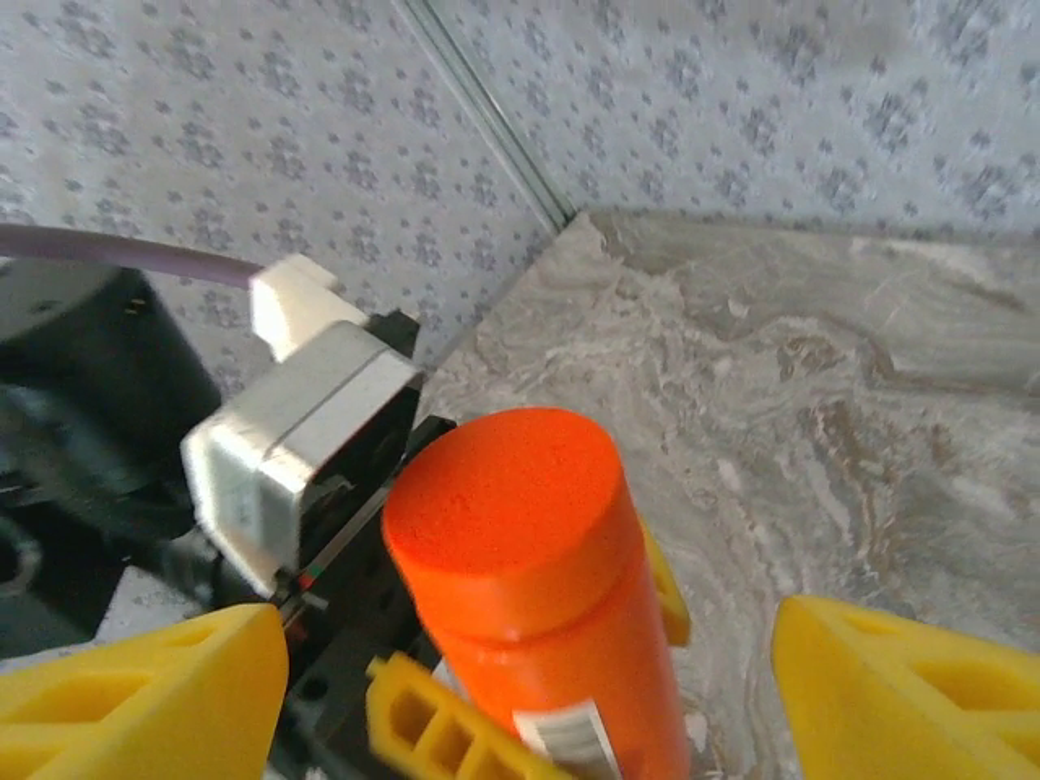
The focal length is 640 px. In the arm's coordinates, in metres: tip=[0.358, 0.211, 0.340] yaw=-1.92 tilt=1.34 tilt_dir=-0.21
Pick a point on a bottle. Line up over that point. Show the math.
Bottle: pixel (528, 554)
Going straight down, the gripper lands: below the picture
Error right in the picture ≈ -0.003 m
Error up in the picture ≈ 0.017 m
Picture right, in the arm's axes = (cos(yaw), sin(yaw)) = (cos(-1.92), sin(-1.92)) = (-0.342, -0.940)
Picture up, in the arm's axes = (-sin(yaw), cos(yaw)) = (0.940, -0.342)
Move = error right × picture right + error up × picture up = -0.003 × (-0.342, -0.940) + 0.017 × (0.940, -0.342) = (0.017, -0.003) m
New position = tip + move = (0.358, 0.211) + (0.017, -0.003) = (0.375, 0.208) m
Length of the move = √(0.017² + (-0.003)²) = 0.017 m
Lined up to begin with (within 0.02 m)? 0.017 < 0.02, so yes
